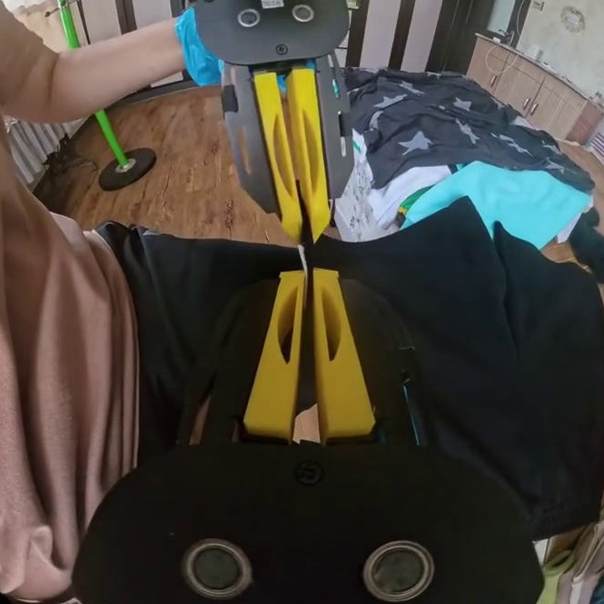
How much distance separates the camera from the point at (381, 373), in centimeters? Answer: About 7.4 cm.
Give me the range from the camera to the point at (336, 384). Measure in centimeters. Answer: 7.2 cm from the camera.
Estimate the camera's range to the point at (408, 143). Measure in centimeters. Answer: It's 47.4 cm away.
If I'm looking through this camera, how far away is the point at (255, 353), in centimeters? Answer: Estimated at 8.0 cm.
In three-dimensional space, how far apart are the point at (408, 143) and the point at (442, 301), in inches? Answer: Somewhere around 15.1 in.
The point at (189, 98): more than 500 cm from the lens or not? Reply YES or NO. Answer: NO
